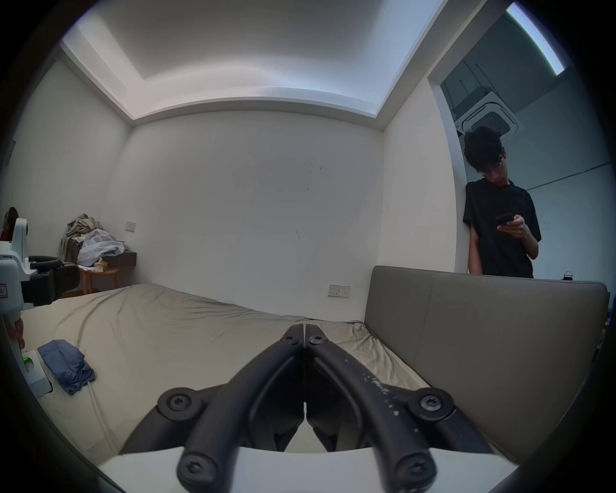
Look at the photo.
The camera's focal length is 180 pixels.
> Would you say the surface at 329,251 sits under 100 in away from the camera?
yes
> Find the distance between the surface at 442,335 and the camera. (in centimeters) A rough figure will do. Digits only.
53
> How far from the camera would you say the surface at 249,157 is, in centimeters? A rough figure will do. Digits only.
142
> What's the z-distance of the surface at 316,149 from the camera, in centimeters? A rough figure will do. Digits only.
146
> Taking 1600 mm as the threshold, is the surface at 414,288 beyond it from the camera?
no
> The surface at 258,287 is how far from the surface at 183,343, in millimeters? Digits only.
767
